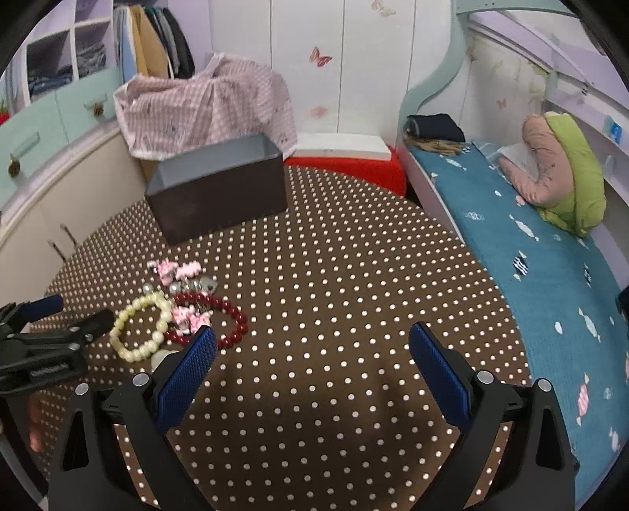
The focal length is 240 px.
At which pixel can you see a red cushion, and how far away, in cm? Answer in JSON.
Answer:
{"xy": [354, 169], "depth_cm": 119.1}

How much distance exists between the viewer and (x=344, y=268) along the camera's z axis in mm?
211

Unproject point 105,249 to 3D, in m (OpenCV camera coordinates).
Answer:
(-0.272, -0.016, 0.237)

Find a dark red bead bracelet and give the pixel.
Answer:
(232,318)

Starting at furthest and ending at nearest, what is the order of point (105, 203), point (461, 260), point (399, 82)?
point (399, 82), point (105, 203), point (461, 260)

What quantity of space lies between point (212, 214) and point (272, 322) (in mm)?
131

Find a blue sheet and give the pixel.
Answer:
(531, 256)

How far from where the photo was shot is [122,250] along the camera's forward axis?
23.6 cm

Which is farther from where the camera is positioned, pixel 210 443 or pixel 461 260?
pixel 461 260

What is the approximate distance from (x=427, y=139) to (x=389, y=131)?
12.69 inches

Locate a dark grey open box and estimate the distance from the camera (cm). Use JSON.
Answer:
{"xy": [220, 189], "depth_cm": 21.7}

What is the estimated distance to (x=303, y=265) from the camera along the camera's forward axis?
0.703ft

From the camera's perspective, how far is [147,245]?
23.9 cm

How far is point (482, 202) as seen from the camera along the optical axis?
2.633 feet

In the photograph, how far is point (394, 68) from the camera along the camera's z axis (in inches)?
39.92

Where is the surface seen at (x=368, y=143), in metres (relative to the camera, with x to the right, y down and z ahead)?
(0.330, -0.673, 1.242)

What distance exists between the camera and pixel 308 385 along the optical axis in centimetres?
14.4

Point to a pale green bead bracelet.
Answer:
(136, 326)

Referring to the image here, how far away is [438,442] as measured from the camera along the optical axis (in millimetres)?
108

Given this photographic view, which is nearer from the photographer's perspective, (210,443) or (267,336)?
(210,443)

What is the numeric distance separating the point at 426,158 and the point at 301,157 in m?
0.648

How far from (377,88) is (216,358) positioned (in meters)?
1.535
